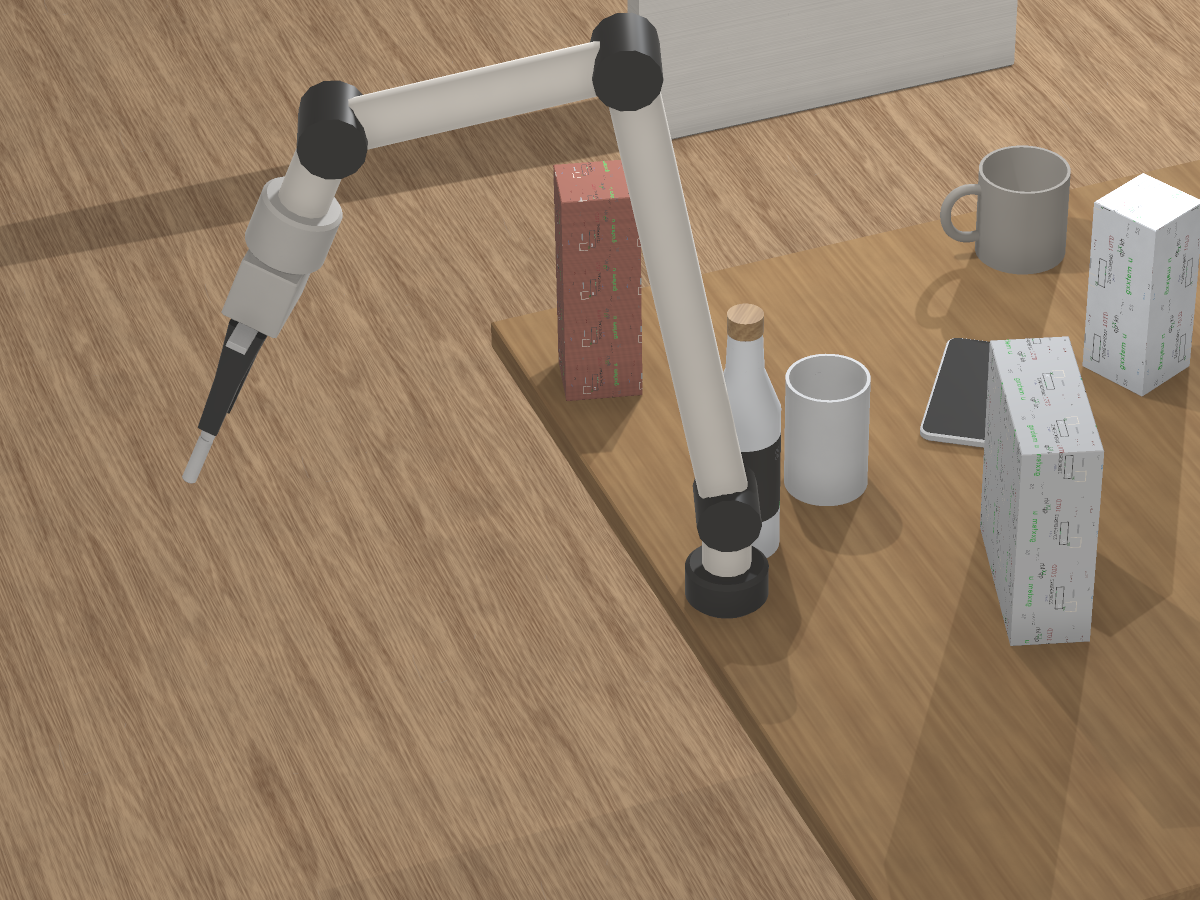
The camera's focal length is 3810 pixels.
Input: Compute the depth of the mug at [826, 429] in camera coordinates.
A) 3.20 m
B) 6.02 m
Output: A) 3.20 m
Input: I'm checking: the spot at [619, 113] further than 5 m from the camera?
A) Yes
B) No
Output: B) No
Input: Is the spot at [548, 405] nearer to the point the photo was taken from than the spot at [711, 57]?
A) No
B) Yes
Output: B) Yes
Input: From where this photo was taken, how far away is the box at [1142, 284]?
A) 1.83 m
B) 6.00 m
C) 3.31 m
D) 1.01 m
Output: C) 3.31 m
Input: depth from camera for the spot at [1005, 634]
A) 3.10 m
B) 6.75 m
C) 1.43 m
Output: A) 3.10 m
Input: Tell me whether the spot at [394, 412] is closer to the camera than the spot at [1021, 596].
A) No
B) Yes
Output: A) No
